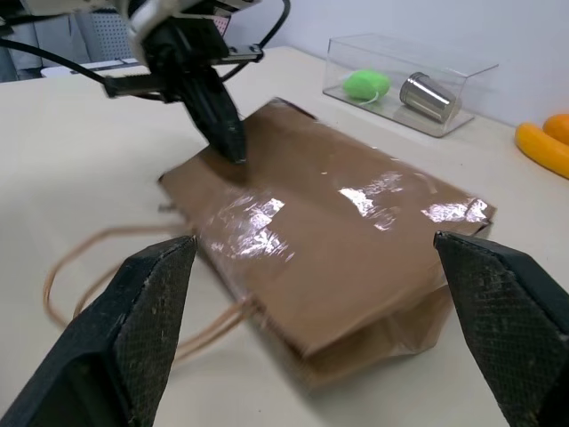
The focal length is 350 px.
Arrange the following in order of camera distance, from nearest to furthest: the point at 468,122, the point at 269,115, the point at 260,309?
the point at 260,309 → the point at 269,115 → the point at 468,122

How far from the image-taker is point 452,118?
1.949 feet

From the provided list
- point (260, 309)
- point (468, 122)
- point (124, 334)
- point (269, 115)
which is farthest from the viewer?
point (468, 122)

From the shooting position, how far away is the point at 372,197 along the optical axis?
0.23 meters

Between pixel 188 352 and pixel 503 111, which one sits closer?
pixel 188 352

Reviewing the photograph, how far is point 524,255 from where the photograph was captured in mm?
75

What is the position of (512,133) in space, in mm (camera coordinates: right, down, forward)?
(396, -138, 595)

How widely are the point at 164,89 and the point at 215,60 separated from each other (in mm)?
42

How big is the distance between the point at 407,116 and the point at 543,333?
59.8cm

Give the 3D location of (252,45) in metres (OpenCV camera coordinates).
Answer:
(-0.022, -0.143, 0.298)

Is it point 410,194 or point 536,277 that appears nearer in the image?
point 536,277

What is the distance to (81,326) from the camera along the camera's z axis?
6.1cm

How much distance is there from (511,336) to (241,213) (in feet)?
0.64

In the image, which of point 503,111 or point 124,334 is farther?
point 503,111

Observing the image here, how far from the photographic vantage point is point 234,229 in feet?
0.79

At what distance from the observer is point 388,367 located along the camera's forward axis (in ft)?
0.73

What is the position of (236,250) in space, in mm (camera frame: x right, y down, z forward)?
(-28, 23, 231)

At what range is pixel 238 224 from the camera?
243mm

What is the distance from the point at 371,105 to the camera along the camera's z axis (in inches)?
24.64

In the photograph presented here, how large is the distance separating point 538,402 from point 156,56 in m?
0.26

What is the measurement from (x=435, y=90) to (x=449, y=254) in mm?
579

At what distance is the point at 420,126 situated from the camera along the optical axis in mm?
575

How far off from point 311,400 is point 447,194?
0.15m
